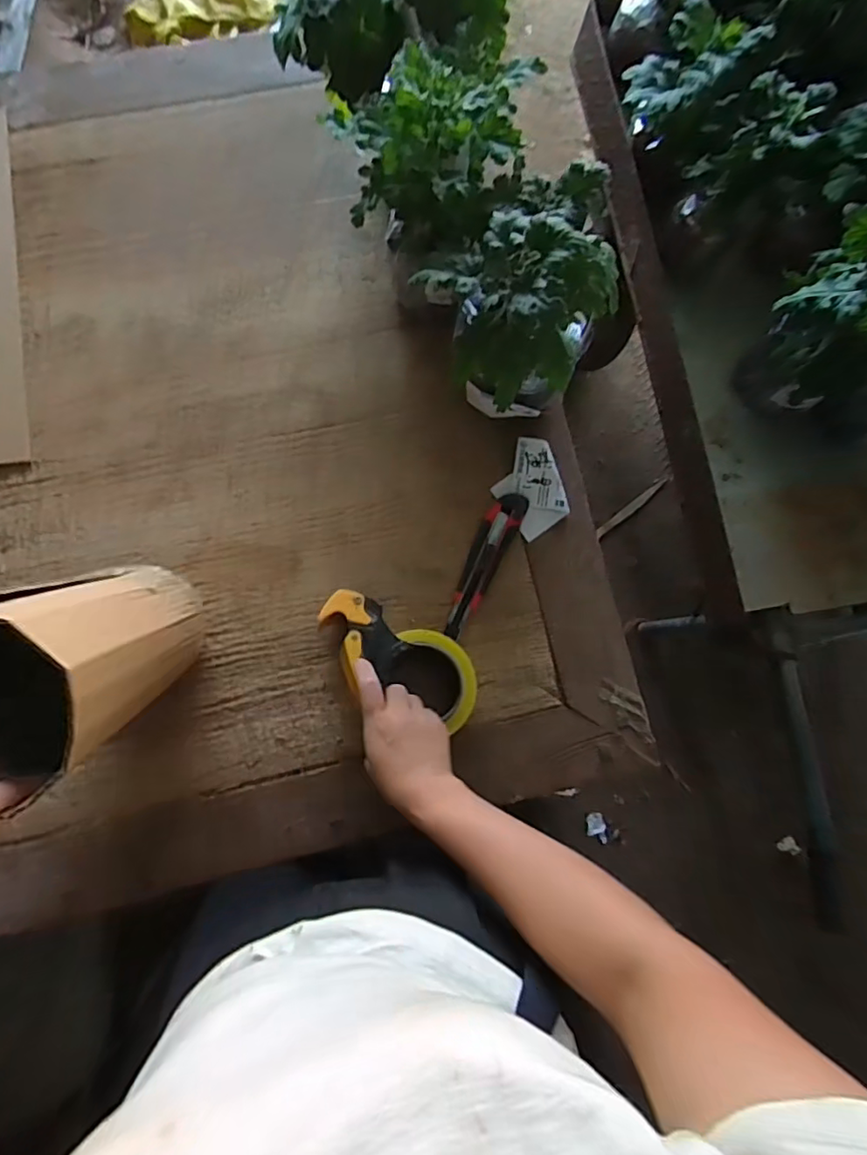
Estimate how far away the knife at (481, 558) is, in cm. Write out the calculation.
Opposite edges: (518, 493), (443, 631)
Real span across the line of sight ~ 17.8 cm
Apparent span = sqrt((518 - 443)**2 + (631 - 493)**2) = 157 px
Focal length ~ 570 px
Distance from the camera = focal length * real span / apparent span = 570 * 17.8 / 157 = 64.6 cm
